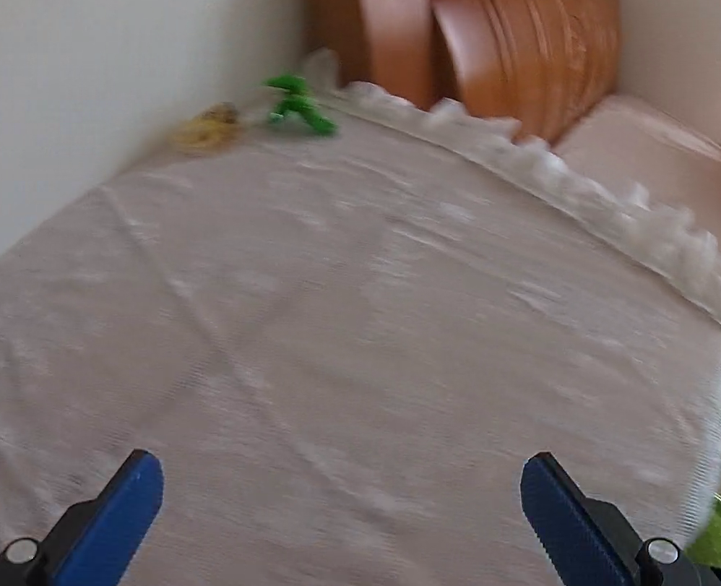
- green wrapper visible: yes
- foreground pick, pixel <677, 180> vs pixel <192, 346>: pixel <192, 346>
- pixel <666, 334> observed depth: 282 mm
